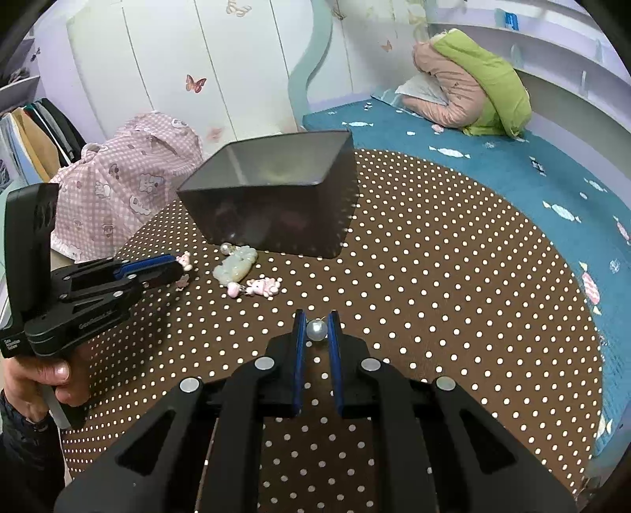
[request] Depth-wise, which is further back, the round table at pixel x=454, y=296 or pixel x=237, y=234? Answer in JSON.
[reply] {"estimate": "pixel x=237, y=234"}
